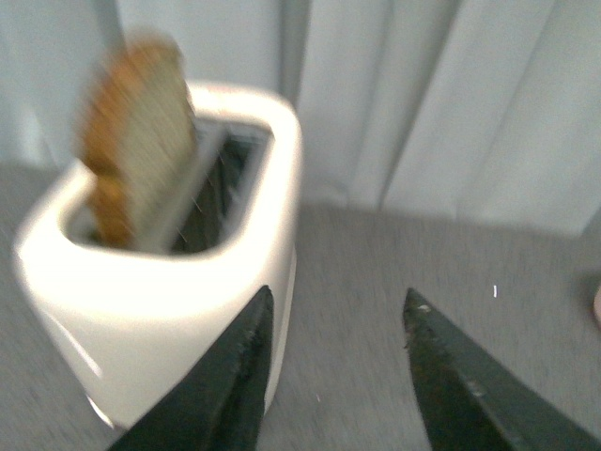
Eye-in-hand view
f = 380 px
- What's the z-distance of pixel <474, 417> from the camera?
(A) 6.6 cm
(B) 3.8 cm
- A
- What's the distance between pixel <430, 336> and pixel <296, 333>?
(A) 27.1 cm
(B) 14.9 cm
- A
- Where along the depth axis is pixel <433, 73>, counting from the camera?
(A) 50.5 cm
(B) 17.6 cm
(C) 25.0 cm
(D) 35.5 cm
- D
